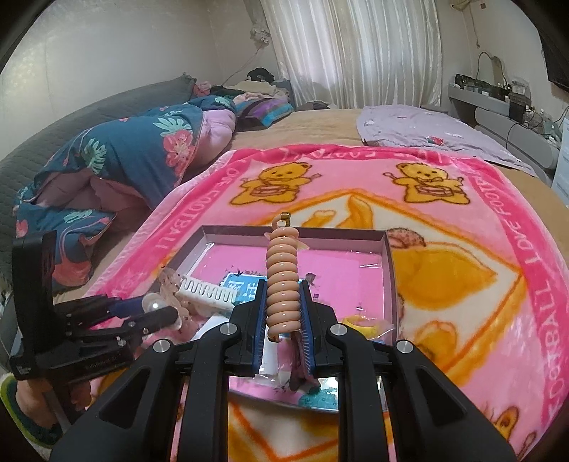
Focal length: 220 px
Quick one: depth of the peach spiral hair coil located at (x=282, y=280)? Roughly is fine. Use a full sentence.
Measured from the camera, the peach spiral hair coil located at (x=282, y=280) is 11 centimeters away.
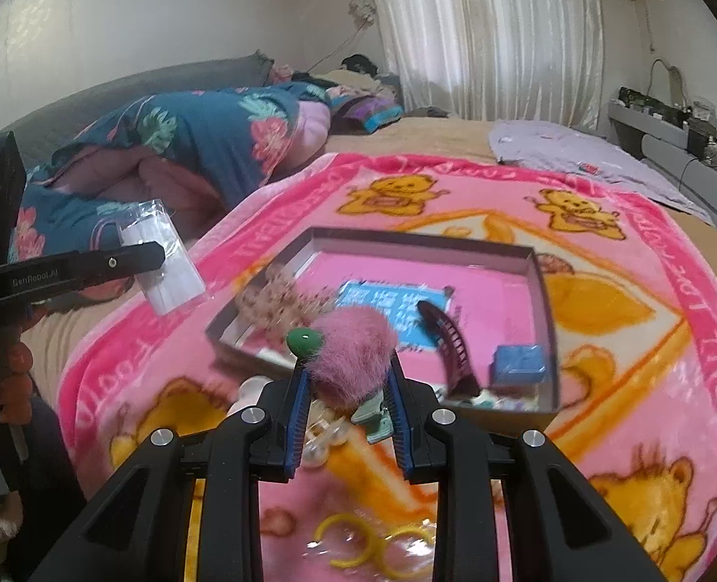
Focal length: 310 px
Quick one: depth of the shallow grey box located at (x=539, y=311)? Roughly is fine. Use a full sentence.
Measured from the camera, the shallow grey box located at (x=539, y=311) is 27 centimeters away.
